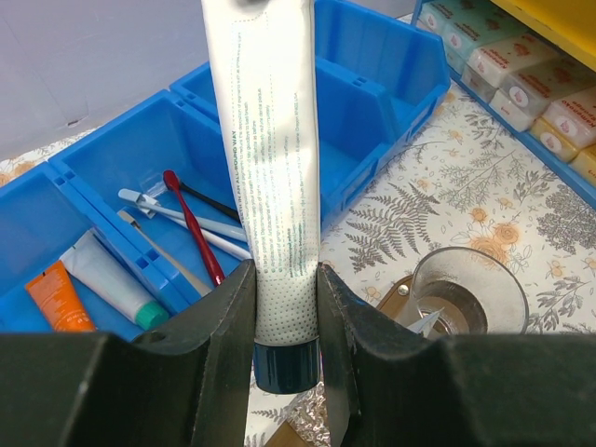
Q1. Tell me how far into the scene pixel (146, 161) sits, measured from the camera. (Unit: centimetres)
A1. 44.9 centimetres

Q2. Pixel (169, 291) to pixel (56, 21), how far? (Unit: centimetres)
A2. 40.3 centimetres

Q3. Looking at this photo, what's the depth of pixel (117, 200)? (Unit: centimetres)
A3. 44.2 centimetres

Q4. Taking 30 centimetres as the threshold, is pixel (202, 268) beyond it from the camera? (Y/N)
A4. Y

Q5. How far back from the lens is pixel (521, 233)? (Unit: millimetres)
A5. 450 millimetres

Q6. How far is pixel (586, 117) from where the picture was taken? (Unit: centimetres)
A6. 46.4 centimetres

